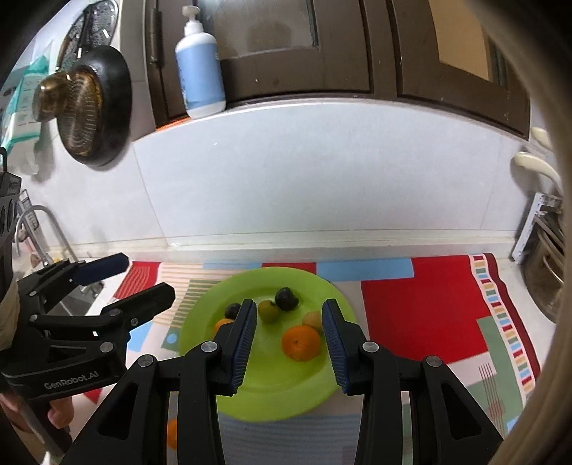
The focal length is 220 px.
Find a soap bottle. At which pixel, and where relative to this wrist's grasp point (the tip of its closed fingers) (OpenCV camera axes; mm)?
(198, 67), offset (-119, -269, 68)

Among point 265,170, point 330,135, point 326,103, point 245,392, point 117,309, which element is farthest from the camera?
point 265,170

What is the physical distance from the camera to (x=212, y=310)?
0.918ft

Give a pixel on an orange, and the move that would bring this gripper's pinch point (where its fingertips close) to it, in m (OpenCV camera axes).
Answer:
(299, 342), offset (0.009, 0.063, 0.082)

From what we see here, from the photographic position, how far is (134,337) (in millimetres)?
255

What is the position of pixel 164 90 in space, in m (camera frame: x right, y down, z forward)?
(-0.211, -0.264, 0.258)

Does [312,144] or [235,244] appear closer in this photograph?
[312,144]

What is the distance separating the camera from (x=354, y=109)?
0.219 m

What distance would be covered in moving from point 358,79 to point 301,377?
1.295ft

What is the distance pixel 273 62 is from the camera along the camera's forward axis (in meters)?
0.238

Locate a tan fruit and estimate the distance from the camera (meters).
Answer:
(311, 318), 0.244 meters

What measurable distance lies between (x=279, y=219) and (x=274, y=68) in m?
0.234

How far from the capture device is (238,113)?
0.763ft

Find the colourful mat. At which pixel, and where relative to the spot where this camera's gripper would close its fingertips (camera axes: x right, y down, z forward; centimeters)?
(425, 303), offset (19.3, 4.5, 13.3)

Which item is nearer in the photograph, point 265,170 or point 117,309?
point 117,309

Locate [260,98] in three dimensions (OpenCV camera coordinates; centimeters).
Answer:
(-4.4, -22.0, 27.3)

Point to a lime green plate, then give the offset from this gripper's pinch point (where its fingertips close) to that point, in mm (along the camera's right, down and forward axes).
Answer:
(275, 390), offset (-16, 115, 65)

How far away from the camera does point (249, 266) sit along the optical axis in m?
0.349

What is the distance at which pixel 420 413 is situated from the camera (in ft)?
0.157

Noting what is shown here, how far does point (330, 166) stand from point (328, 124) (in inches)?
2.21

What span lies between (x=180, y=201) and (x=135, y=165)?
105mm

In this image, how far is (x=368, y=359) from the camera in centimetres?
7.1

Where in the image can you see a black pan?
(89, 106)
